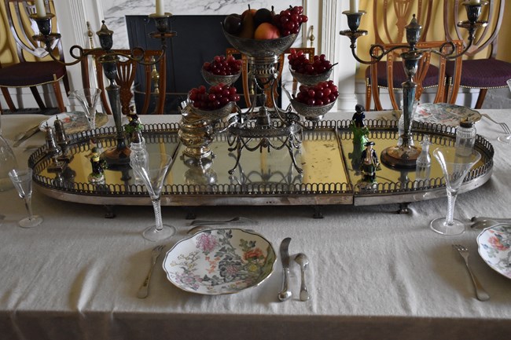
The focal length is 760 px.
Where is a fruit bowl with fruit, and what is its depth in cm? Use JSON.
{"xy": [263, 31], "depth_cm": 176.3}
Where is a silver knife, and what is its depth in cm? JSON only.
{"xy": [284, 269], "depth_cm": 158.3}
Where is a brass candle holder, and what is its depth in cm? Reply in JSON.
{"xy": [108, 69], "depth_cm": 194.0}
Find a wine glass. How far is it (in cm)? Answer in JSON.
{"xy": [154, 188], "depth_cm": 169.4}
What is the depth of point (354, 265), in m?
1.606
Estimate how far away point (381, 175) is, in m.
1.885
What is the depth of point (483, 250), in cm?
160.9
